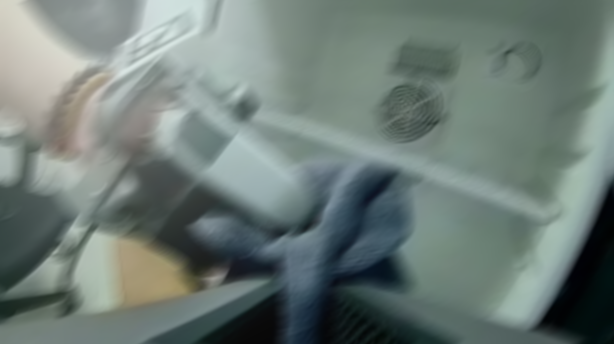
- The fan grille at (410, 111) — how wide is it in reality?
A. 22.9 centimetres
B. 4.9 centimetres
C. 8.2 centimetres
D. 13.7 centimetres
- C
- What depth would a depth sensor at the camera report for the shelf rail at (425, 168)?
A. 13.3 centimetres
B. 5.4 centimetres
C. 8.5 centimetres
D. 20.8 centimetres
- D
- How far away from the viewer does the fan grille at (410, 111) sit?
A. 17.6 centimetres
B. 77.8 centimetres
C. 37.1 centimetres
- C
